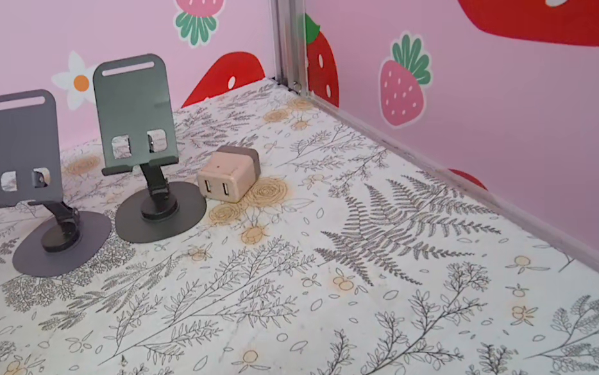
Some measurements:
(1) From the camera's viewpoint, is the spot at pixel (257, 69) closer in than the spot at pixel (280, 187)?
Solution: no
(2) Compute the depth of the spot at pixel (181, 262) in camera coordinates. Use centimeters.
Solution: 31.1 cm
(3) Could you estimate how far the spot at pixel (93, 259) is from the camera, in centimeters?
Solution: 32.0 cm
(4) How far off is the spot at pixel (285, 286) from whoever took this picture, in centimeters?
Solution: 28.8 cm
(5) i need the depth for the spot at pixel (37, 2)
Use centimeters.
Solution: 45.2 cm
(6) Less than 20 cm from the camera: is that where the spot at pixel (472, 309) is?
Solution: no
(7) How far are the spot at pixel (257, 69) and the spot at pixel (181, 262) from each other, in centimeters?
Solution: 37.9 cm
